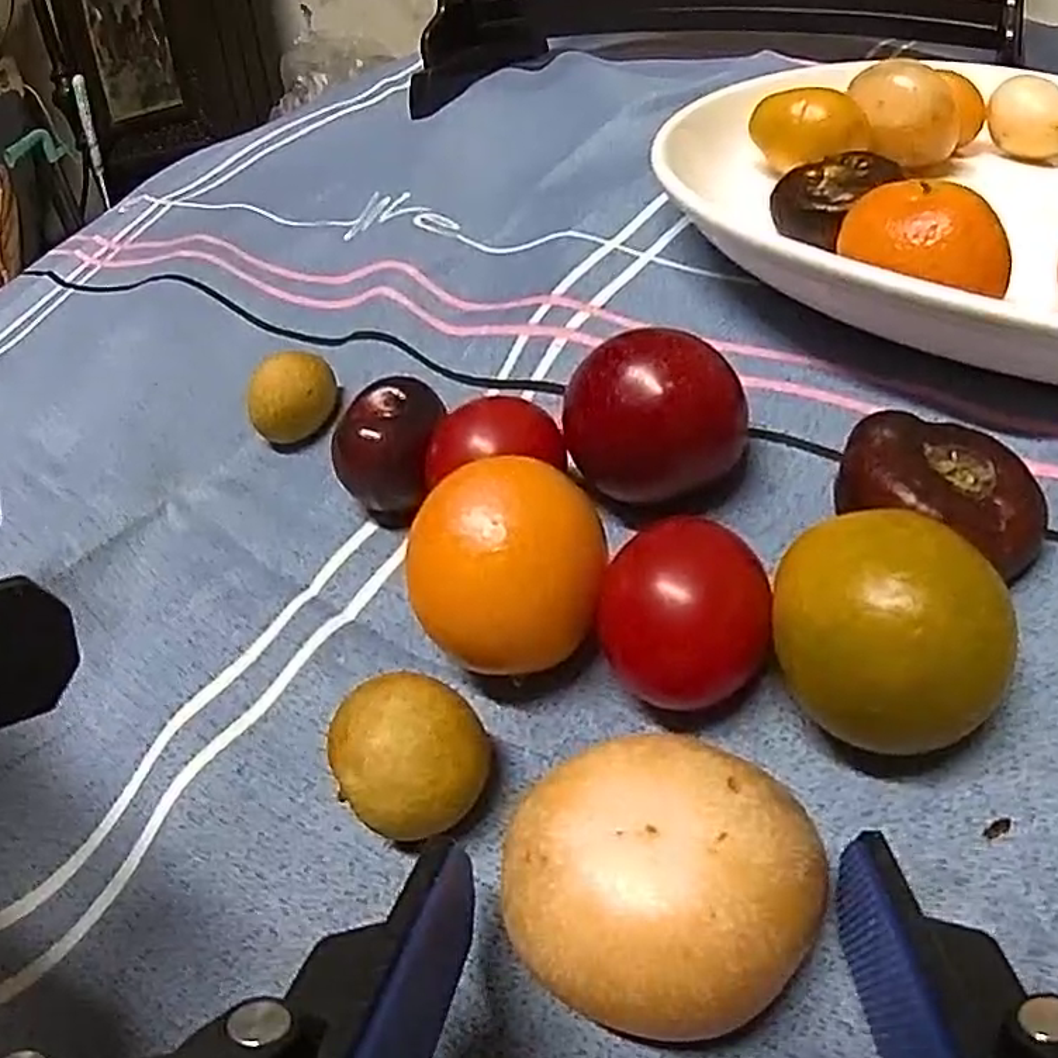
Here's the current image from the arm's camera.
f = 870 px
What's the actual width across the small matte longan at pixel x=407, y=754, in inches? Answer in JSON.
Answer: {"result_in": 1.1}
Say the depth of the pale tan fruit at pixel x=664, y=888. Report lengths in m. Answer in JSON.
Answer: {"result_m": 0.103}
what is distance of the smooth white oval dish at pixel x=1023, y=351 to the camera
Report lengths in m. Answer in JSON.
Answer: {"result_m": 0.170}
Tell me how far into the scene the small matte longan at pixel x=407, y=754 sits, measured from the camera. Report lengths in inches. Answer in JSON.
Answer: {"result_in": 5.1}
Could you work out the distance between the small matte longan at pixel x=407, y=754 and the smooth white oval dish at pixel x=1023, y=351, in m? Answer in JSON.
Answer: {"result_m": 0.149}
